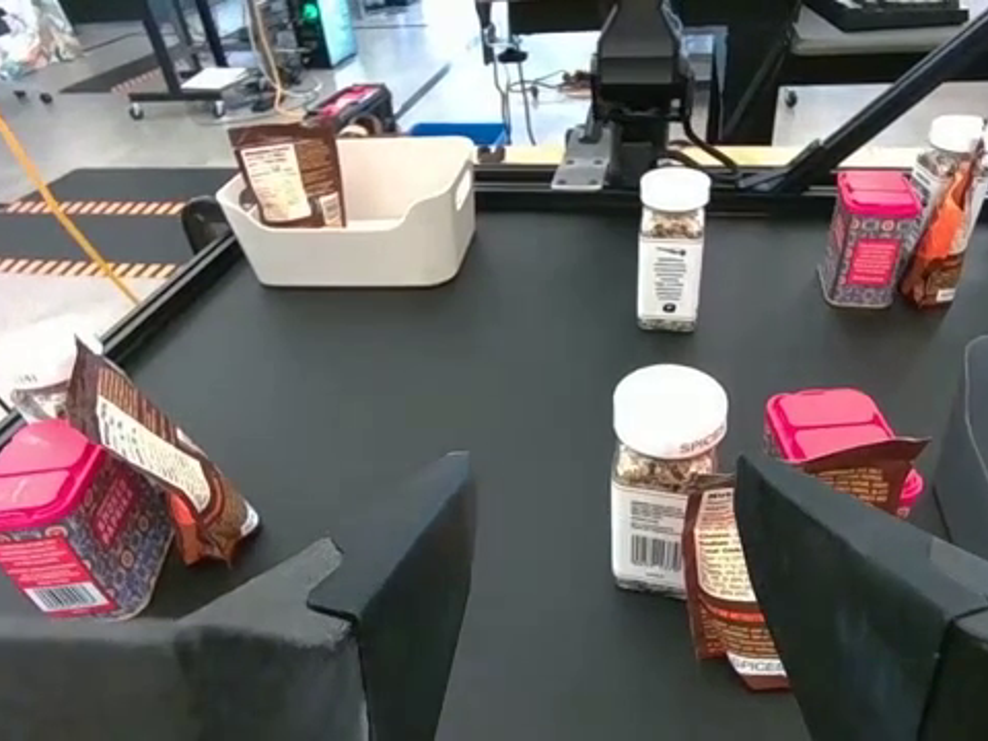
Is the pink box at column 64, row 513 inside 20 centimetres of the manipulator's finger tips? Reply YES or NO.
NO.
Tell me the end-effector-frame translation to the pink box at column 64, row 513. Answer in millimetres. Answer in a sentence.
Move the gripper 212 millimetres to the left, 93 millimetres down and 145 millimetres forward.
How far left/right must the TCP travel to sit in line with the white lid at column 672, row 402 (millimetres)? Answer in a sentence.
The off-center distance of the white lid at column 672, row 402 from the gripper centerline is 41 millimetres to the right.
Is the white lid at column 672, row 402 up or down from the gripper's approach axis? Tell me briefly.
Shift down.
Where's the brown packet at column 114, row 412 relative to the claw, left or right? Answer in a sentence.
Horizontally, the brown packet at column 114, row 412 is offset from the gripper to the left.
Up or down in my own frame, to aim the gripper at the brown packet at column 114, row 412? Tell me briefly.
Go down.
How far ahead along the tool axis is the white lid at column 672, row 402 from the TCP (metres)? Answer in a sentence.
The approach depth from the fingertips to the white lid at column 672, row 402 is about 0.150 metres.
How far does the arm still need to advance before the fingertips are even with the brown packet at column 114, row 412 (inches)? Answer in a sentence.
Depth-wise, along the approach, the brown packet at column 114, row 412 lies in front of the fingers by 7.0 inches.
